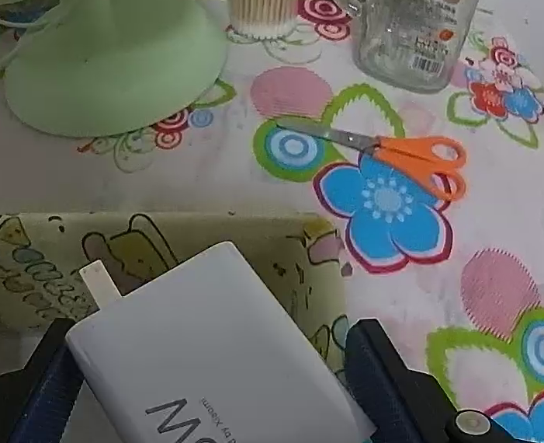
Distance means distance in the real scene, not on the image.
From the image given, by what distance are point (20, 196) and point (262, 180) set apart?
15.2 centimetres

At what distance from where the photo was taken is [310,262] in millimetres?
152

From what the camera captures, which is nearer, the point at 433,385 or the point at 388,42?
the point at 433,385

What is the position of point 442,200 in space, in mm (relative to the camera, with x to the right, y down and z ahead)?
(107, -13, 285)

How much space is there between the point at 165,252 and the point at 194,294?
0.182ft

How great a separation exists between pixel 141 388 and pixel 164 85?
25.8cm

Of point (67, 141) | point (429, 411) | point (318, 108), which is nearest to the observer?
point (429, 411)

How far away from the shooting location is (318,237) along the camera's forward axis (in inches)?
5.96

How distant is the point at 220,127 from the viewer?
308 millimetres

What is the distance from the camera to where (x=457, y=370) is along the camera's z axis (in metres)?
0.23

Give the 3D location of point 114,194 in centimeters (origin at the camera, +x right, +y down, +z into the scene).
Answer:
(-9.4, -1.6, 27.4)

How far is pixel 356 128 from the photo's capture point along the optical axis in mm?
314

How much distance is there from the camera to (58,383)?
0.304ft

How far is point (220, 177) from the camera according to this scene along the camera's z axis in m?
0.28

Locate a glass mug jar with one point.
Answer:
(422, 0)

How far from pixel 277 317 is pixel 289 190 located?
183mm

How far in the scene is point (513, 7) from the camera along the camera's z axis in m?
0.44

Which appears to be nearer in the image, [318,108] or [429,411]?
[429,411]
